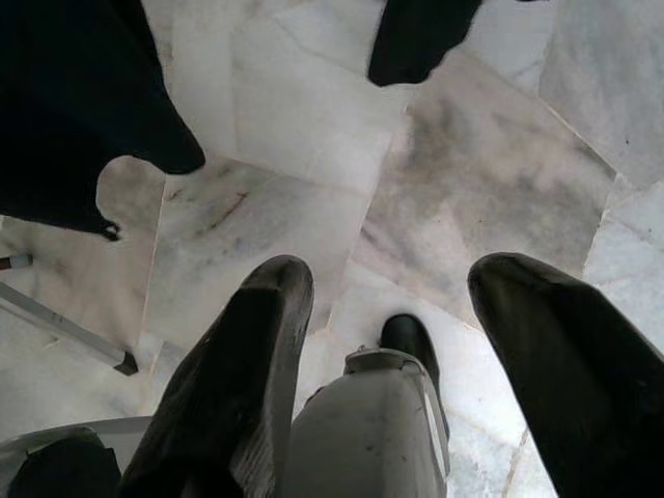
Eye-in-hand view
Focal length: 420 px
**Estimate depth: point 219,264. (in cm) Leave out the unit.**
66.3

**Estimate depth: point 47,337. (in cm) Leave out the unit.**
70.0

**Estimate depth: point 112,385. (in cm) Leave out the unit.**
67.3

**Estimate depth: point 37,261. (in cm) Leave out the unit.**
71.7

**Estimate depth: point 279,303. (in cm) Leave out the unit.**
7.1

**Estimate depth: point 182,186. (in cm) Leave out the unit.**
68.5

